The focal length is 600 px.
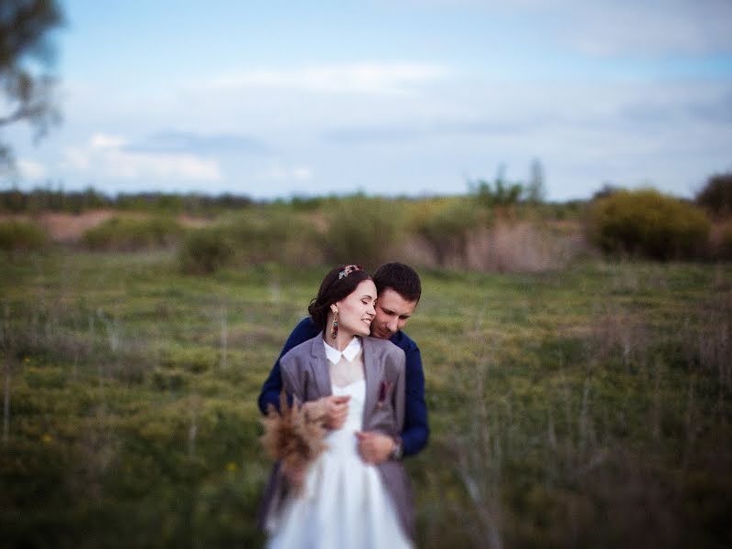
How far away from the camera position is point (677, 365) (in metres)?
6.41

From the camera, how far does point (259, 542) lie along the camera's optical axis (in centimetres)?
286

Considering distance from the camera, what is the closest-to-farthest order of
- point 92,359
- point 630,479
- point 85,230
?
point 630,479, point 92,359, point 85,230

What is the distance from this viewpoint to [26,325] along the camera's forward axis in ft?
24.9

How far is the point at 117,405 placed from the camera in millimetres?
5254

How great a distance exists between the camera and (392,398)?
277 cm

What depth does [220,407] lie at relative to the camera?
17.5 ft

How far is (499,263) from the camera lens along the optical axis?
54.7 feet

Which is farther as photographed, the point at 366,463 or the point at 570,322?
the point at 570,322

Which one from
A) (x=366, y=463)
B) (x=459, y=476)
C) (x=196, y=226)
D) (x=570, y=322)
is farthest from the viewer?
(x=196, y=226)

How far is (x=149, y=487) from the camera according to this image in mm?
3739

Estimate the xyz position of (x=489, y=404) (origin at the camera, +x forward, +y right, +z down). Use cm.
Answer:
(540, 111, 117)

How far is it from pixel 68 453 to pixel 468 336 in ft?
17.3

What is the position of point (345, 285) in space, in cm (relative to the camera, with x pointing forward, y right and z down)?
(272, -9, 5)

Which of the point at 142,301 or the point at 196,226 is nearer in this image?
the point at 142,301

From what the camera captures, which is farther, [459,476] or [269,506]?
[459,476]

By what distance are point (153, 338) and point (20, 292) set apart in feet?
15.1

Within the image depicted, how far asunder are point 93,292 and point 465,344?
25.6ft

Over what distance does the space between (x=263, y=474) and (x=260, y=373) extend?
2673mm

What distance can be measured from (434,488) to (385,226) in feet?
43.6

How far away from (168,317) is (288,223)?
26.4 feet

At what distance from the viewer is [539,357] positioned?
6.99m

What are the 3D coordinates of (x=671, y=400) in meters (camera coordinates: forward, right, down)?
(5.34, 2.69, 1.11)
